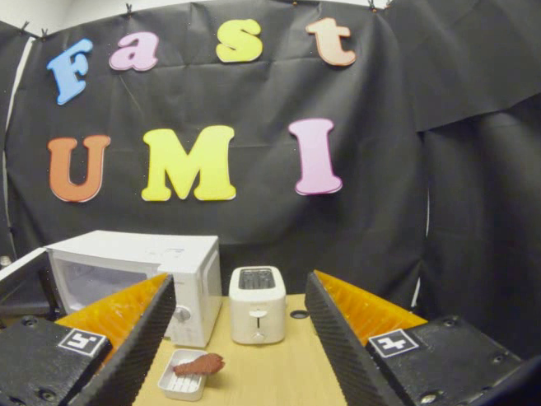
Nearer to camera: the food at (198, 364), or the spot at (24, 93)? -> the food at (198, 364)
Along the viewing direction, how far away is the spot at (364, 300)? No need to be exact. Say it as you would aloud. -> twelve centimetres
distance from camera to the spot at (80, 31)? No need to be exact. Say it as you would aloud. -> seventy-seven centimetres
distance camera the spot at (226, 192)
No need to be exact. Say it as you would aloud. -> ninety-three centimetres
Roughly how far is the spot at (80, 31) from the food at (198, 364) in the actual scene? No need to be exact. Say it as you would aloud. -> one hundred fifty-five centimetres
